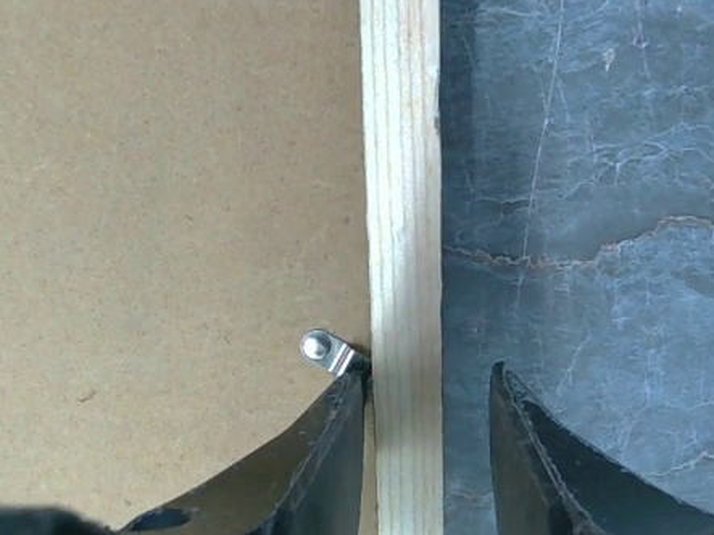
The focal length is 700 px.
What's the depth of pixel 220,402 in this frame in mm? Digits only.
158
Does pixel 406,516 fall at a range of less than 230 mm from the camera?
yes
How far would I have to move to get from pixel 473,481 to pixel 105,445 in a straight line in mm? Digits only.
86
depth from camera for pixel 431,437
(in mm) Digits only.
145
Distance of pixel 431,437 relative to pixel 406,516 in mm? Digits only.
19
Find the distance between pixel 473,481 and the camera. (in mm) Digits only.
168
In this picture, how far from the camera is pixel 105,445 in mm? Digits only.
162
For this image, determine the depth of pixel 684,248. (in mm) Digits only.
153
